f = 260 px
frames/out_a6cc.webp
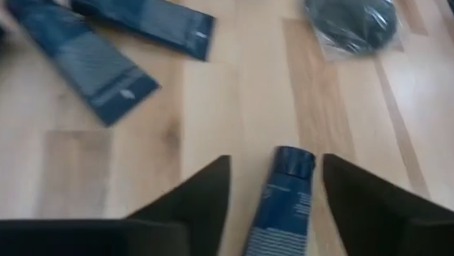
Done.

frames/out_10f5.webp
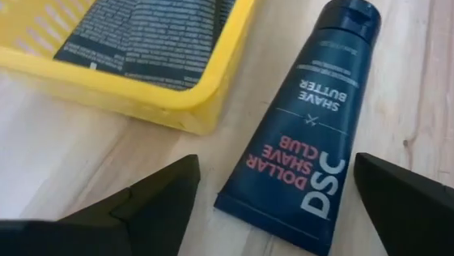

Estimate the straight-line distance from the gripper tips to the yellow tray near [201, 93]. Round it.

approx 0.05 m

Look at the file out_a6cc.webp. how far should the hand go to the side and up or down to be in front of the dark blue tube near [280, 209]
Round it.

0.01 m to the right and 0.06 m down should do it.

